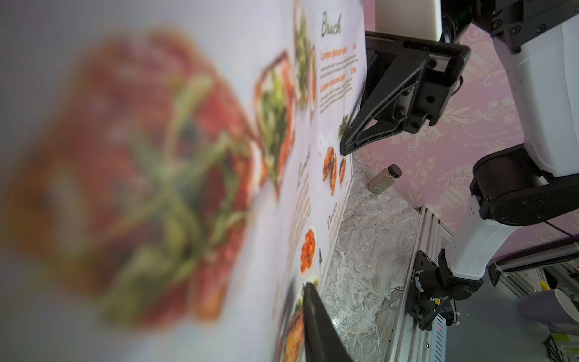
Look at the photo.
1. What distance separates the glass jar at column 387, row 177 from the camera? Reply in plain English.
Depth: 64.5 centimetres.
